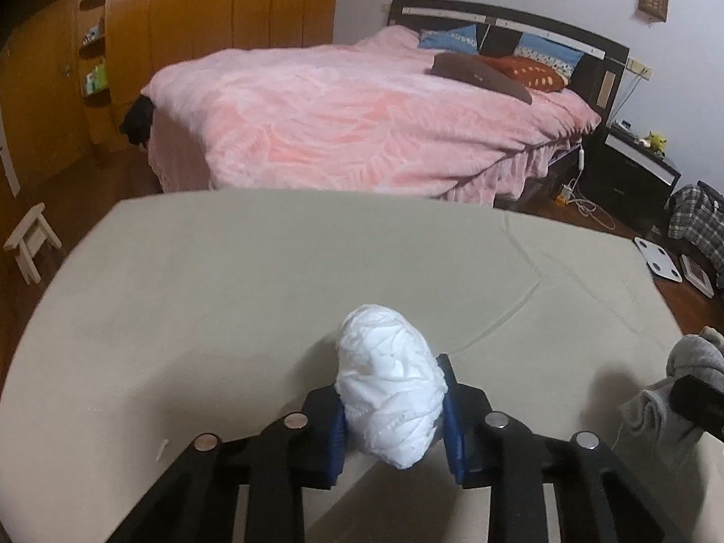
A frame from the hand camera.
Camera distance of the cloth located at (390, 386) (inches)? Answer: 3.4 in from the camera.
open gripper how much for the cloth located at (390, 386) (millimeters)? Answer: It's about 33 mm across.
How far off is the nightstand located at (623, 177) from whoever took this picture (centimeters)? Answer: Looks like 127.4 cm.
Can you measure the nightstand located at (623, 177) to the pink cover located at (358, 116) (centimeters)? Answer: 162.1 cm or so.
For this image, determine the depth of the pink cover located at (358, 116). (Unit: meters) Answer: It's roughly 0.406 m from the lens.
